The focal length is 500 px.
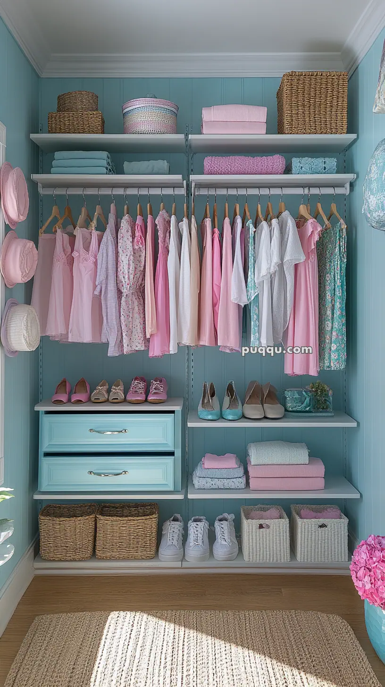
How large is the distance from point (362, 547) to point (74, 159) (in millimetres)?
2383

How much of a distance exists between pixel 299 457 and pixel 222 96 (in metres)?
2.20

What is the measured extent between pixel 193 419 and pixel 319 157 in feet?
5.69

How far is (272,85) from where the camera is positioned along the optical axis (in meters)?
3.04

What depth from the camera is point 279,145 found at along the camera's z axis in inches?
112

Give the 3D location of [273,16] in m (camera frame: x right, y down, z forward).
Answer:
(0.41, -1.66, 2.54)

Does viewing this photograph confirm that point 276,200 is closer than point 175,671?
No

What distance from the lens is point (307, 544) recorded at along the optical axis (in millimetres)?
2742

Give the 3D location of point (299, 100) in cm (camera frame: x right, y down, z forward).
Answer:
(58, -131, 271)

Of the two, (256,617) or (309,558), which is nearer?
(256,617)

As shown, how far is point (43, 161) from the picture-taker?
120 inches

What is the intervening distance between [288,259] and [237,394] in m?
0.93

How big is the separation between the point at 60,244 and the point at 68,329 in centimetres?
46

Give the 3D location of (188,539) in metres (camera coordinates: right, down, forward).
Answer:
(-0.03, 1.10, 2.81)

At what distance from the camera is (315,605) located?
2.44 metres

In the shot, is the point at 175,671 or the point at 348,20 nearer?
the point at 175,671

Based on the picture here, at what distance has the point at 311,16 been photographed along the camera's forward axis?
254 centimetres

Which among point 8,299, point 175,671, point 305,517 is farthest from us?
point 305,517

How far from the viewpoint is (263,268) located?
261 cm

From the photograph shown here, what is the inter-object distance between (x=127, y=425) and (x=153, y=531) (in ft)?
1.97

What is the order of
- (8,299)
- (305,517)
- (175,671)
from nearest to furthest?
(175,671)
(8,299)
(305,517)

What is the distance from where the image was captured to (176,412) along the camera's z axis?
2.81 metres

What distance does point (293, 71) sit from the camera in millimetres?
2678
